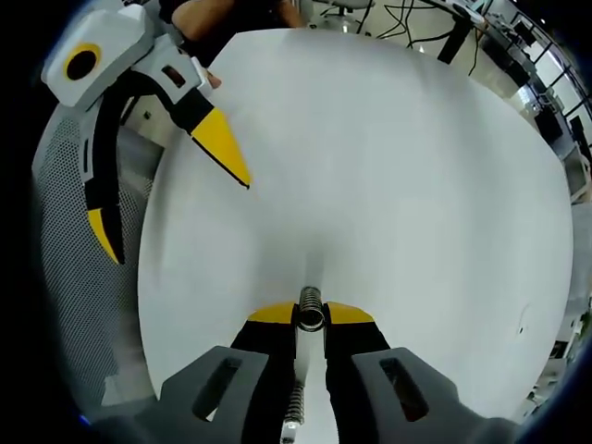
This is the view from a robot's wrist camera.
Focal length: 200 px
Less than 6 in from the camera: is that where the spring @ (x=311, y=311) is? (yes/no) yes
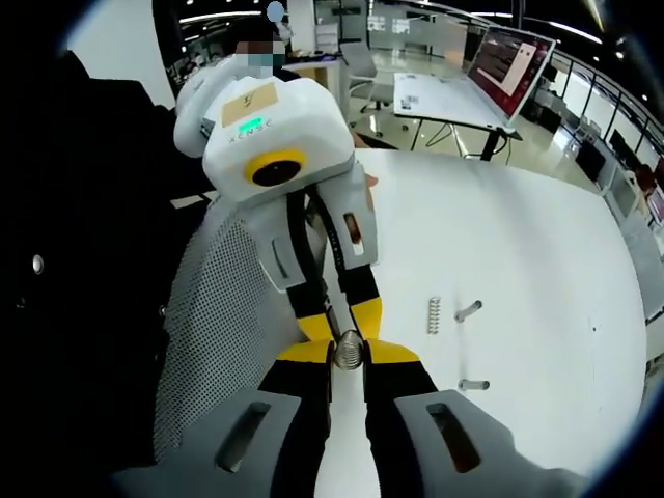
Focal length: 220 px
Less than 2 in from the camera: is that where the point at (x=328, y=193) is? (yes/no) no
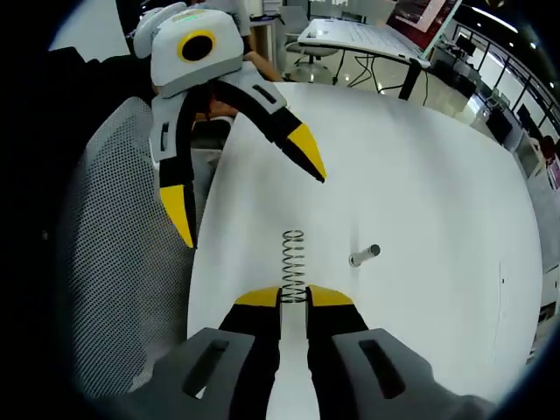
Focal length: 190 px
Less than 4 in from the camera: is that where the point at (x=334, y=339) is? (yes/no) yes
